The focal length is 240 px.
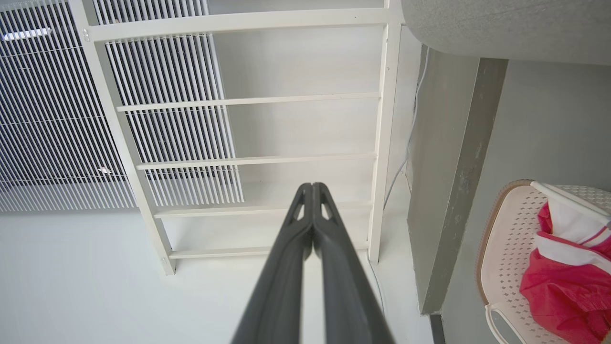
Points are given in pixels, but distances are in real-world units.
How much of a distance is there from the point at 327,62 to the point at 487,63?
1.750 ft

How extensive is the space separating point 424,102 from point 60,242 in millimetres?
1646

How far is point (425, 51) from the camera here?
2.614ft

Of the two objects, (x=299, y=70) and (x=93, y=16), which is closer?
(x=93, y=16)

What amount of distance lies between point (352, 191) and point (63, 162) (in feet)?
4.201

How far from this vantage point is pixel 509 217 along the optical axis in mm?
436

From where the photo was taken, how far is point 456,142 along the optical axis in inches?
25.54

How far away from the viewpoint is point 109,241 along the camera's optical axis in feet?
3.270

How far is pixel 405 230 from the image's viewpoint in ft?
3.326

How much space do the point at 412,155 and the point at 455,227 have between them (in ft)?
1.076

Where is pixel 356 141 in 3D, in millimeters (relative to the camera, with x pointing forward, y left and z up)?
(1031, -220, 126)

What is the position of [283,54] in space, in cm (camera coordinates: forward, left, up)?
(89.3, 9.1, 44.3)

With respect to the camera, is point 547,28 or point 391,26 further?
point 391,26

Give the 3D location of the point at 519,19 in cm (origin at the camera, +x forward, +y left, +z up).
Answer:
(17.7, -17.0, 12.0)

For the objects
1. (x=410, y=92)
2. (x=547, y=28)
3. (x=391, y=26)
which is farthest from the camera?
(x=410, y=92)

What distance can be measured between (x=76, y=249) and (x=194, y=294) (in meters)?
0.596

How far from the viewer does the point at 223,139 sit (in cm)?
79.2

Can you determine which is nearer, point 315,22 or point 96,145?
point 315,22

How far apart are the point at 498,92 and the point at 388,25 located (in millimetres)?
330

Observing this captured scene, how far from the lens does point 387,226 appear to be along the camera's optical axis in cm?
101.8

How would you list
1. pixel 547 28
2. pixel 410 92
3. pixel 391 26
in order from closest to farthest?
pixel 547 28 → pixel 391 26 → pixel 410 92

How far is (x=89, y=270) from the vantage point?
3.109 feet

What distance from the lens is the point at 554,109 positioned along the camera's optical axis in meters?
0.433
